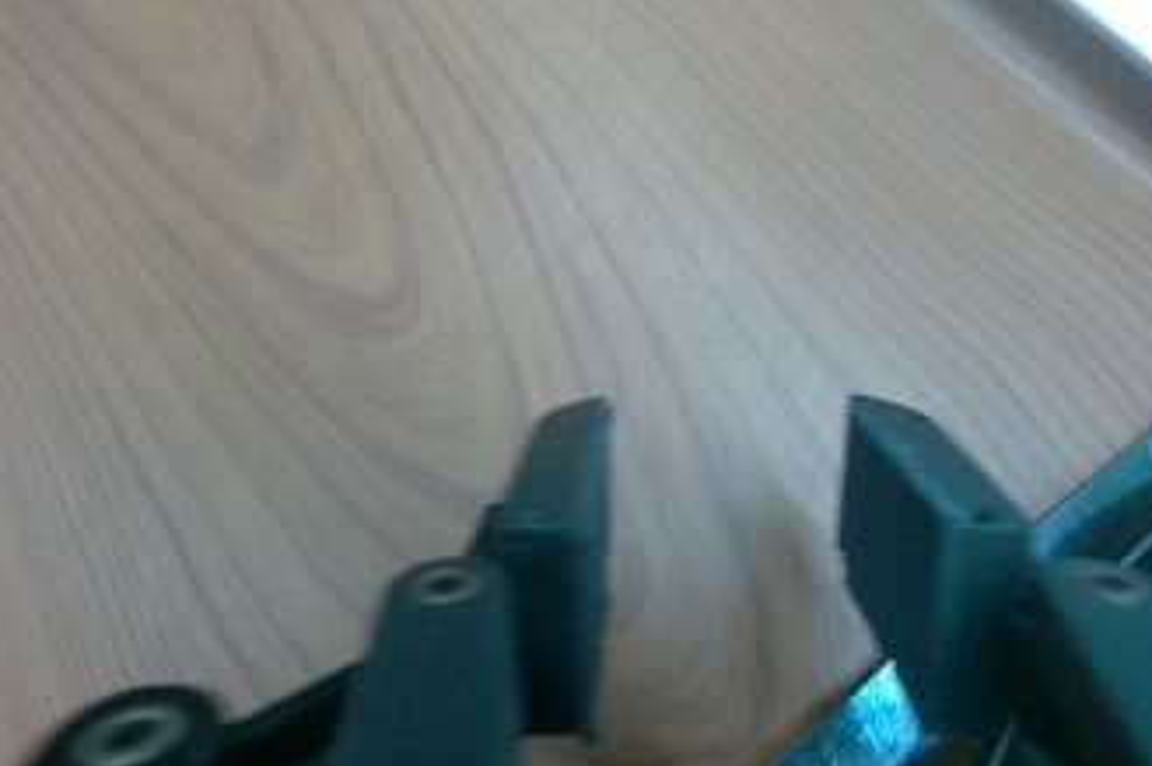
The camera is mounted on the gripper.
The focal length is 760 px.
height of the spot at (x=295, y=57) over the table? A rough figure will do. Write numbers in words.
zero centimetres
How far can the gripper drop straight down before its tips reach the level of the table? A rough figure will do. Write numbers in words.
three centimetres
